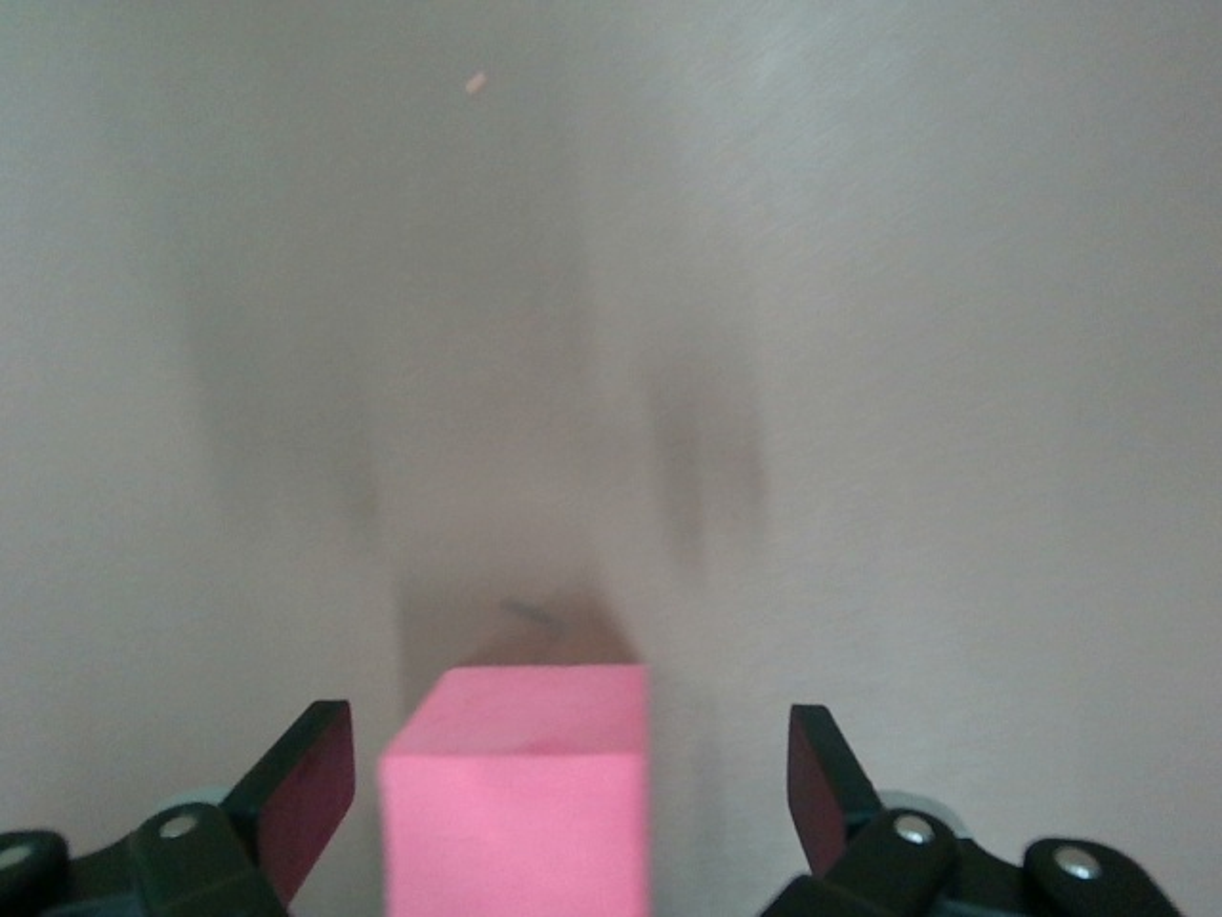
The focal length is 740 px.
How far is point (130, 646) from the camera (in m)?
0.23
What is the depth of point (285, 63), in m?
0.21
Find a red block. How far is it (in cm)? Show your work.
Pixel: (516, 795)
Opposite edges: (380, 790), (646, 790)
Apparent size = 646 − 380 = 266 px
Actual size ≈ 6.0 cm
Depth = focal length × actual size / apparent size = 740 × 6.0 / 266 = 16.7 cm
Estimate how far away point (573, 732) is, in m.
0.18
